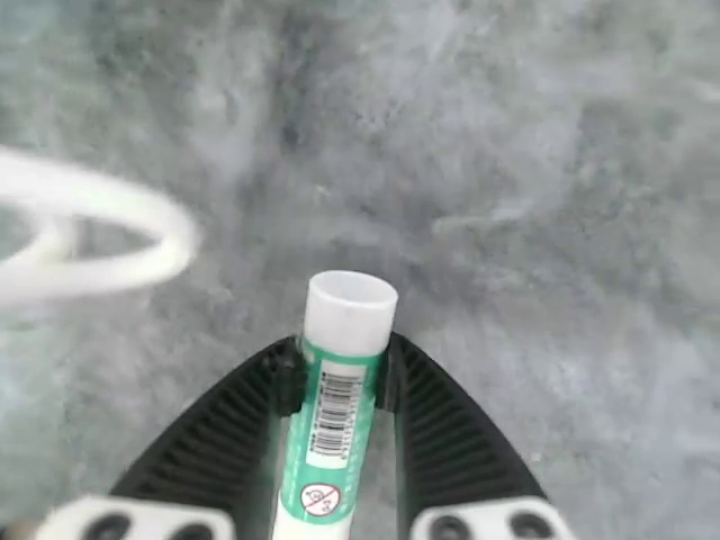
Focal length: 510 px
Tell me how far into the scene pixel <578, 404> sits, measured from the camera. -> It's about 142 millimeters away.
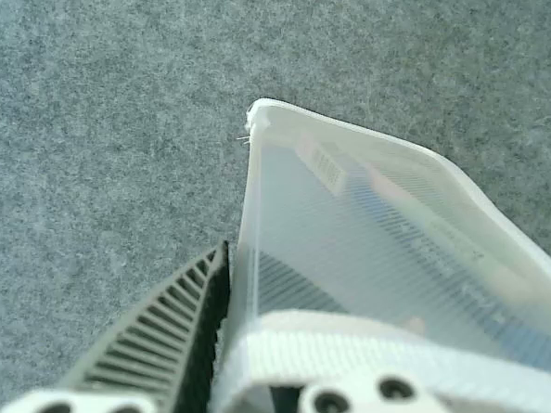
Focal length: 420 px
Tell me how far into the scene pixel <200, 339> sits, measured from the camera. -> It's about 94 millimeters away.
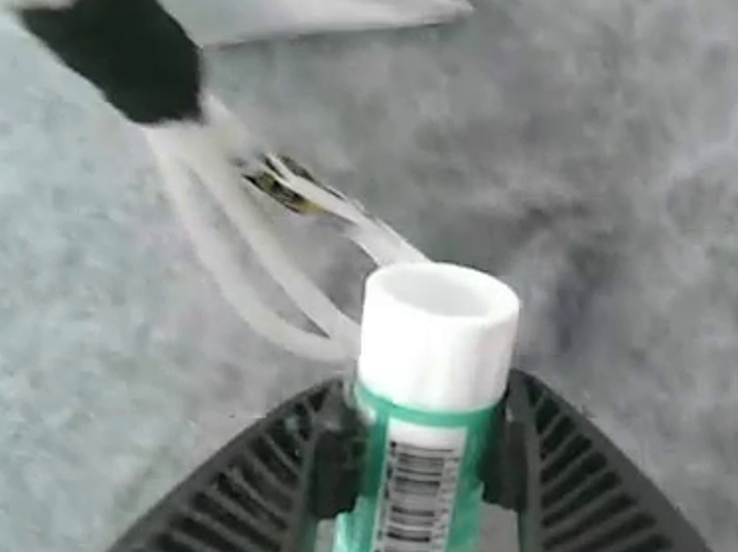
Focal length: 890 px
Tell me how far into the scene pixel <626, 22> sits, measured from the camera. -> It's about 260 millimeters away.
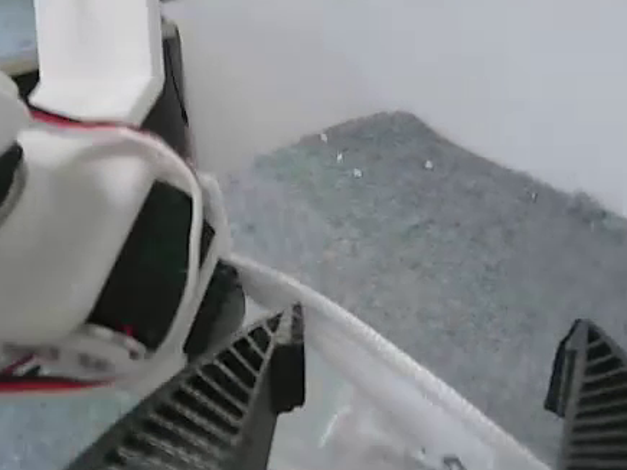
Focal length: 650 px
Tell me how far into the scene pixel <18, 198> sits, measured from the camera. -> It's about 125 millimeters away.
